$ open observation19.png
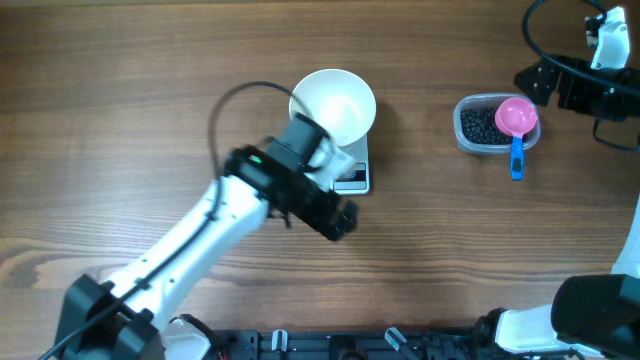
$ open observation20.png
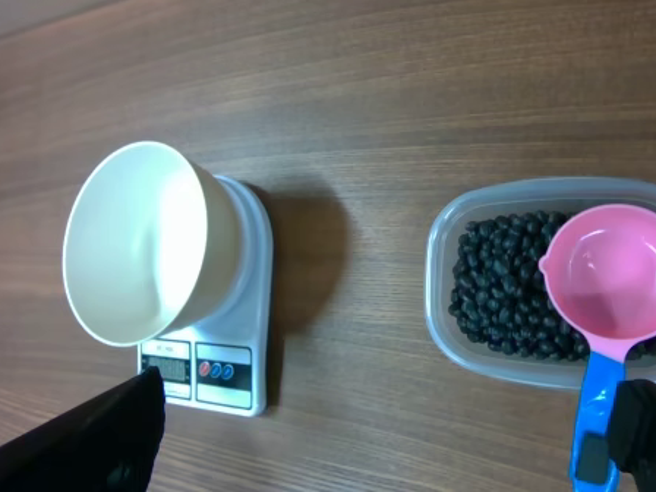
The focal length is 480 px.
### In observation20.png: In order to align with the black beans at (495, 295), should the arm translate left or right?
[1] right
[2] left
[1] right

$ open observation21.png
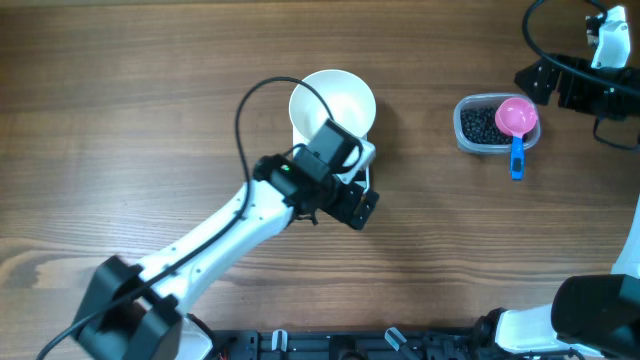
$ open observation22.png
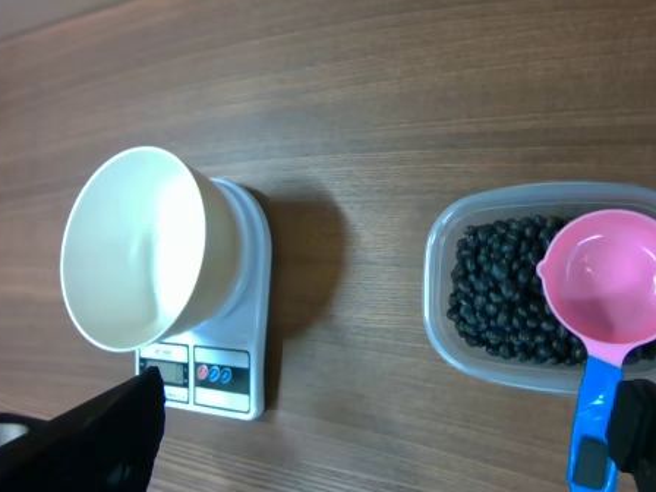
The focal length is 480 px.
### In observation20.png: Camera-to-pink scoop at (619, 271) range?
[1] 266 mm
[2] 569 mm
[1] 266 mm

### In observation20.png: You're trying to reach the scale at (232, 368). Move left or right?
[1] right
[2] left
[2] left

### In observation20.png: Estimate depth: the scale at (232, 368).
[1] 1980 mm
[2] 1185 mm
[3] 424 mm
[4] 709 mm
[3] 424 mm

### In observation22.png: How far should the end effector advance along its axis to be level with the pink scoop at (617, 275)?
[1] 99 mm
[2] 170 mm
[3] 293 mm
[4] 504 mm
[2] 170 mm

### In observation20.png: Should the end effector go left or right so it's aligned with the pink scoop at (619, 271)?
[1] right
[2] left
[1] right

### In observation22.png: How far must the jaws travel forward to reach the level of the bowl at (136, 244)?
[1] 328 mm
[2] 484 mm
[1] 328 mm

